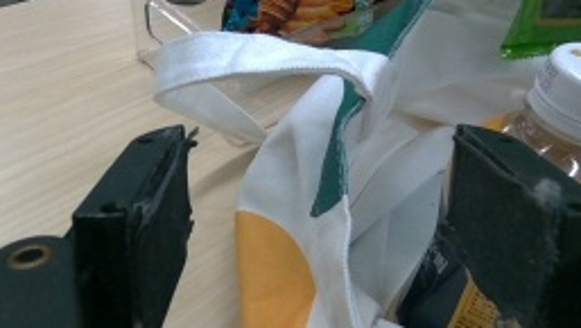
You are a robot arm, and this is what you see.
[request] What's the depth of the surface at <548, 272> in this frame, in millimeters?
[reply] about 71 millimeters
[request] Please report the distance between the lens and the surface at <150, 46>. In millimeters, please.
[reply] about 400 millimeters
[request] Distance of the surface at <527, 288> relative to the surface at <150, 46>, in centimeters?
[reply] about 37.6 centimeters
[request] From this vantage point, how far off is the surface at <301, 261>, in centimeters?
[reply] about 21.4 centimeters
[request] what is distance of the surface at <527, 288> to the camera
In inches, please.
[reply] about 3.0 inches
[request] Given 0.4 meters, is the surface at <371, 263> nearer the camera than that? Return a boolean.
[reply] true
